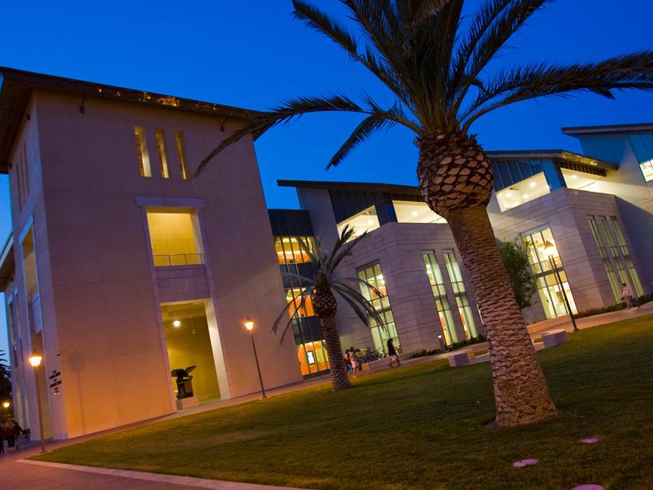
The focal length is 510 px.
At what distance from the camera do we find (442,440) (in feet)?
24.9

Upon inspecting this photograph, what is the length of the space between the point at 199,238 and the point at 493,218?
1064 inches

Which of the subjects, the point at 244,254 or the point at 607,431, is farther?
the point at 244,254

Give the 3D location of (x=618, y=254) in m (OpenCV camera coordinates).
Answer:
(24.43, 0.81, 42.93)

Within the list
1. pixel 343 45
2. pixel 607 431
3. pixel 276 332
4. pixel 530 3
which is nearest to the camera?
pixel 607 431

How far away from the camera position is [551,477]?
4793 mm

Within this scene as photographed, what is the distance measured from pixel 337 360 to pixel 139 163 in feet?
58.2

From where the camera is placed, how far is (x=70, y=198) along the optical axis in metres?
26.6

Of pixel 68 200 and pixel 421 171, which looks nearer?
pixel 421 171

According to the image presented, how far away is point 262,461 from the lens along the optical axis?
339 inches

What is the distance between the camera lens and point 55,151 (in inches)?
1058

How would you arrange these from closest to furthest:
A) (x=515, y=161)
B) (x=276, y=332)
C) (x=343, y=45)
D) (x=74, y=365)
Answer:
(x=343, y=45)
(x=74, y=365)
(x=276, y=332)
(x=515, y=161)

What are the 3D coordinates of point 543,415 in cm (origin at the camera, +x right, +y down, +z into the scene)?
(323, 253, 759)

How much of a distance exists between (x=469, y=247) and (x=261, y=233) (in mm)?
25858

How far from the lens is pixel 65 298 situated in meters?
24.8

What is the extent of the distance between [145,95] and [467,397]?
1070 inches

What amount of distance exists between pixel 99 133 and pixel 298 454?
25760 mm

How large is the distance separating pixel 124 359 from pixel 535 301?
107ft

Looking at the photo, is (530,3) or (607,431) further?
(530,3)

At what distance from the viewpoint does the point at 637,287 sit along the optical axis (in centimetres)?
4365

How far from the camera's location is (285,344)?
32.1m

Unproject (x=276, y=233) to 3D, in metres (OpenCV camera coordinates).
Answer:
(-4.31, -0.96, 43.17)

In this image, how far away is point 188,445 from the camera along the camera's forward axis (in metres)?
13.1
